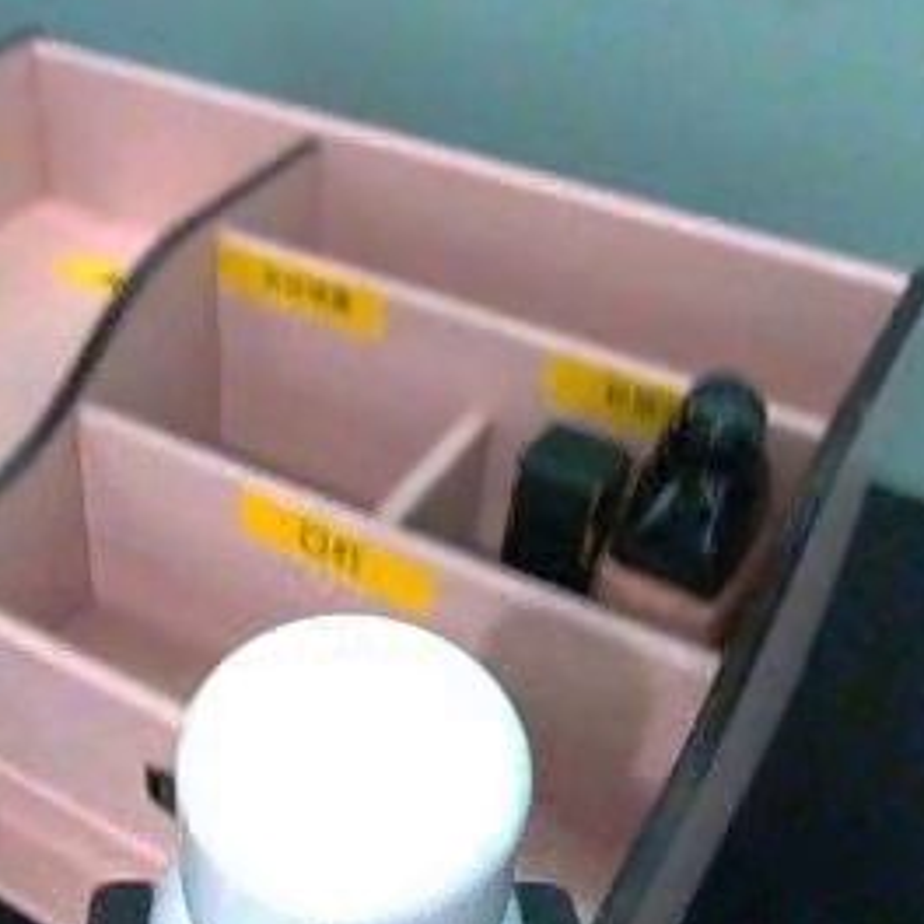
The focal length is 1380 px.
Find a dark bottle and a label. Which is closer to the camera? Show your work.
Dark bottle: at (701, 495), depth ≈ 27.2 cm
Label: at (288, 530), depth ≈ 30.8 cm
Compare the depths: 27.2 < 30.8
Answer: dark bottle
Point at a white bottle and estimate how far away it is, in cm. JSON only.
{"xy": [334, 915], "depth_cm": 11.8}
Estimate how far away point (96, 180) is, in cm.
44.6
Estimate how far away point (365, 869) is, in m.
0.12
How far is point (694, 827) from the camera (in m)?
0.27
